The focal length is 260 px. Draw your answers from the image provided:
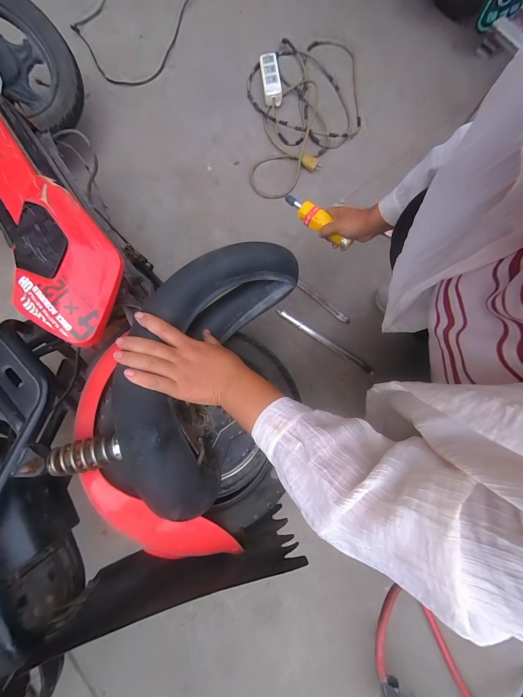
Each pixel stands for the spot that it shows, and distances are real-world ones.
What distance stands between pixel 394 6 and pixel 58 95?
3.701 ft

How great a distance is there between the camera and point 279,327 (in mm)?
681

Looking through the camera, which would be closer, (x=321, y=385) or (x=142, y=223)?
(x=321, y=385)

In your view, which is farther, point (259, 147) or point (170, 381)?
point (259, 147)

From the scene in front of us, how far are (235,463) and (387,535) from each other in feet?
0.949

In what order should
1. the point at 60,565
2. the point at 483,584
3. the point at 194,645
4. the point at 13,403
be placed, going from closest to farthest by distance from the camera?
the point at 483,584, the point at 13,403, the point at 60,565, the point at 194,645

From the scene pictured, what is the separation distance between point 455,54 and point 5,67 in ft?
4.405

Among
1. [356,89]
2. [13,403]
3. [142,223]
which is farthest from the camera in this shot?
[356,89]

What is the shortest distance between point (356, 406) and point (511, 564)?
47.9 centimetres

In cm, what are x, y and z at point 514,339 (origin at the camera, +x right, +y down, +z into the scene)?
(20.3, -0.7, 20.6)

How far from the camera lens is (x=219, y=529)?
15.83 inches

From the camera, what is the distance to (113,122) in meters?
0.786

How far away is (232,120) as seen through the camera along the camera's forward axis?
840 millimetres

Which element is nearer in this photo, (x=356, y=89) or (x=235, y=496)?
(x=235, y=496)

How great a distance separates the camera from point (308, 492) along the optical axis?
0.242 metres

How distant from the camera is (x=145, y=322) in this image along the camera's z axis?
336 millimetres

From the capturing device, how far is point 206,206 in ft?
2.408

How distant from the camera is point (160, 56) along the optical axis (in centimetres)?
94.4

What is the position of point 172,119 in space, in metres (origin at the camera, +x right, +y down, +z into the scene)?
(-0.284, -0.728, 0.819)

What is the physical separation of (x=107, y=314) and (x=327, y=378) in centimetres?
49.6

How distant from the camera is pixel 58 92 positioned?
0.654m

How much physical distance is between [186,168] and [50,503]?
86.0 centimetres

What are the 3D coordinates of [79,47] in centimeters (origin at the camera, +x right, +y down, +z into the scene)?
(-58.5, -96.9, 82.6)
